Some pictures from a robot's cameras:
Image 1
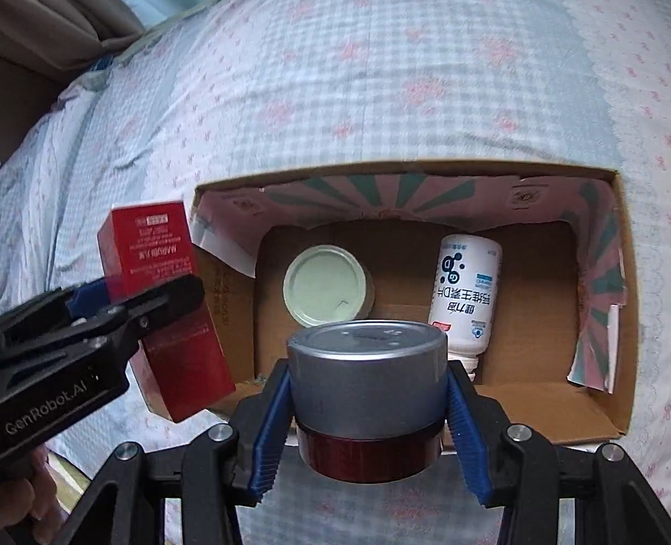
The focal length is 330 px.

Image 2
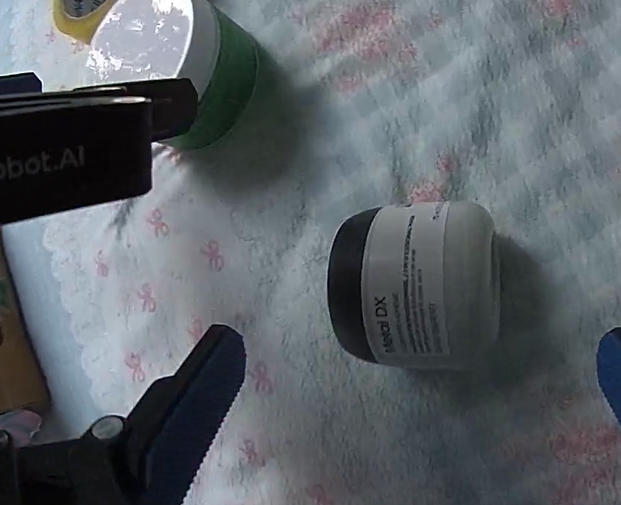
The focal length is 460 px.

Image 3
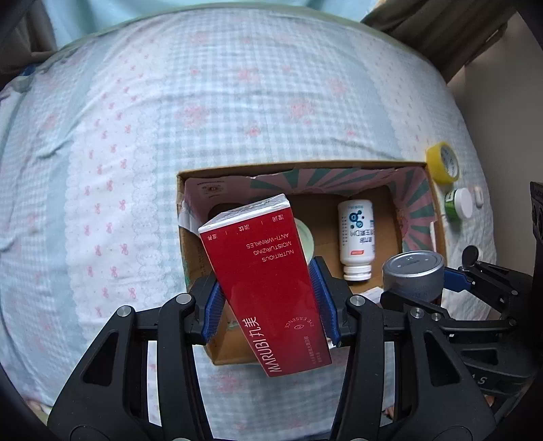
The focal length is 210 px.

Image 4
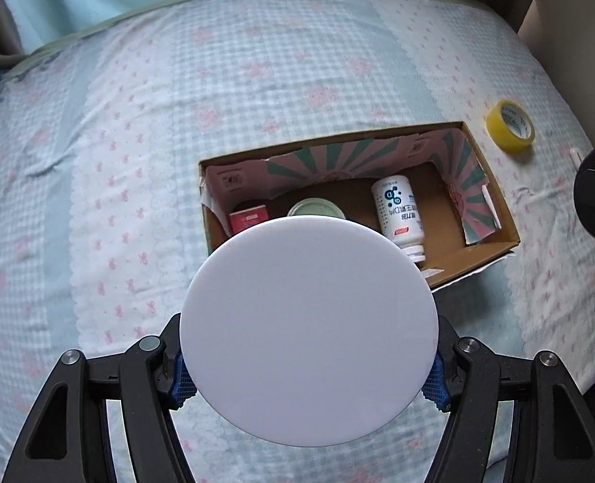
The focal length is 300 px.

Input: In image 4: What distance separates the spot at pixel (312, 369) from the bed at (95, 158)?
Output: 46 cm.
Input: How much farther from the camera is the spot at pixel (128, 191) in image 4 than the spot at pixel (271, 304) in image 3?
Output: 26 cm.
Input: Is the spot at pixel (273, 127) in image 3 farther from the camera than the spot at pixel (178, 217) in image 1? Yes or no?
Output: Yes.
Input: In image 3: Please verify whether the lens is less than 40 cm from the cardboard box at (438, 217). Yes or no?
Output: Yes.
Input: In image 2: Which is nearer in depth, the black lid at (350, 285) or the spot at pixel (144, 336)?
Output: The black lid at (350, 285).
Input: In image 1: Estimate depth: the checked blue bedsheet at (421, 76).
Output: 30 cm.
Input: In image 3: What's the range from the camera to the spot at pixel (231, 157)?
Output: 28 cm.
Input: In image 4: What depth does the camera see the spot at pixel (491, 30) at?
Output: 49 cm.
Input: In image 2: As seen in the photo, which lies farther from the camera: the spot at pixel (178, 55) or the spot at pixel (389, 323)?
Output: The spot at pixel (178, 55).
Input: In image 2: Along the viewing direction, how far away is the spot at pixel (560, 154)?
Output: 14 cm.
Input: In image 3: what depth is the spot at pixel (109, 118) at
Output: 25 cm.
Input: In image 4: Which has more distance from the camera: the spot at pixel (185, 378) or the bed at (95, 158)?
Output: The bed at (95, 158).
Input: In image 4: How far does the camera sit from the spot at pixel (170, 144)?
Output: 37 cm.
